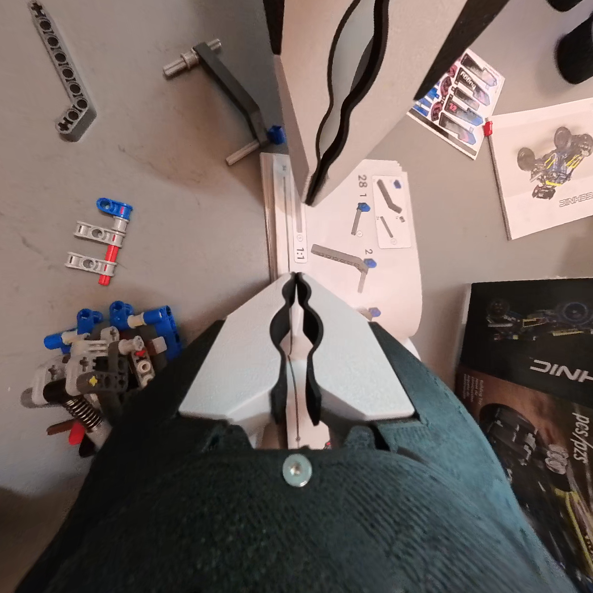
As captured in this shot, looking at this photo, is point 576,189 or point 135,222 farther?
point 576,189

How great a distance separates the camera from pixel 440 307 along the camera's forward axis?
0.202 meters

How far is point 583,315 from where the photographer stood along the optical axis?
137 mm

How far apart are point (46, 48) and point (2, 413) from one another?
0.199 m

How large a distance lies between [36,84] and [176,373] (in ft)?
0.601

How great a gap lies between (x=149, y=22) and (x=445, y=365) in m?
0.307

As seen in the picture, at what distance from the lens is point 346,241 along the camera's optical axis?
181 mm

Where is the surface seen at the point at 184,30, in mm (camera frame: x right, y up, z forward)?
(-68, 162, 152)

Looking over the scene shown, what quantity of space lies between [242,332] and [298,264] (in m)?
0.092

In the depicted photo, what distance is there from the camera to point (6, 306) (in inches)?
5.25

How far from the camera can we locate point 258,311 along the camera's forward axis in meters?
0.099

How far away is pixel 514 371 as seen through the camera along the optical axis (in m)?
0.164

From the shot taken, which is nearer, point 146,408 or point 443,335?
point 146,408

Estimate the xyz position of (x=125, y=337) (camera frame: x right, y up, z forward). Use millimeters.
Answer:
(-91, -22, 133)

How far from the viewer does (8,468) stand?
0.135 meters

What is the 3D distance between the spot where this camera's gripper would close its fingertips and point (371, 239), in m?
0.070

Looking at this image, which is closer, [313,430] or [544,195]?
[313,430]

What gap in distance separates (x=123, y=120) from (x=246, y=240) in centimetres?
9.6

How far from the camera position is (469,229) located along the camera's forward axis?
207 millimetres

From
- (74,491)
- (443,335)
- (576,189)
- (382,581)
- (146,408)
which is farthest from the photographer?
(576,189)

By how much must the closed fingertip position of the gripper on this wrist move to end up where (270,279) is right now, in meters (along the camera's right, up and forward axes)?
(-0.017, -0.003, 0.016)

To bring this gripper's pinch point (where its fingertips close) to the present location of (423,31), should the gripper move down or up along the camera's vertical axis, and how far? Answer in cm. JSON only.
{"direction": "up", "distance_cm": 7.8}

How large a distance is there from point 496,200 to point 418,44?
0.179 metres

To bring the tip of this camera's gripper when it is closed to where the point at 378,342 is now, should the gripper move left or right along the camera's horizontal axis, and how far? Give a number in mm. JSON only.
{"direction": "right", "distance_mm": 28}

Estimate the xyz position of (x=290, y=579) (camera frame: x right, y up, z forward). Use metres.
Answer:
(-0.001, -0.043, 0.038)

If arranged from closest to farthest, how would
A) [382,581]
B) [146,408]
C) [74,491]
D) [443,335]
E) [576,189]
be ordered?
[382,581], [146,408], [74,491], [443,335], [576,189]

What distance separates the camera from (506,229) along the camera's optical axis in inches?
8.53
